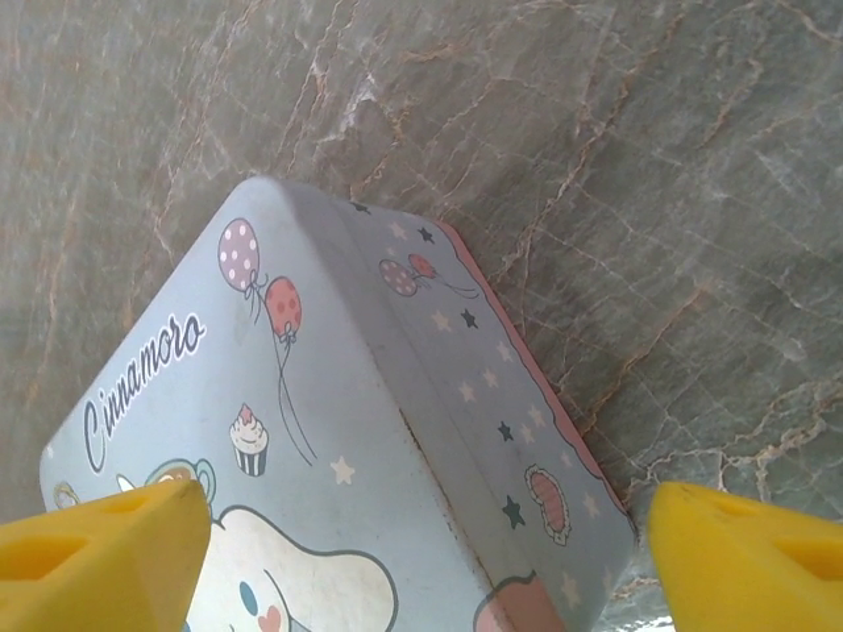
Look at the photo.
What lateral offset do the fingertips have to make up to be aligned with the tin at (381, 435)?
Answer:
0.9 centimetres left
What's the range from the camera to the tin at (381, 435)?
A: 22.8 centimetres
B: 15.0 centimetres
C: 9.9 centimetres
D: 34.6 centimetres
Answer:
C
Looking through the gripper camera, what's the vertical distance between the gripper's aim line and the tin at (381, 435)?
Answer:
0.8 centimetres up
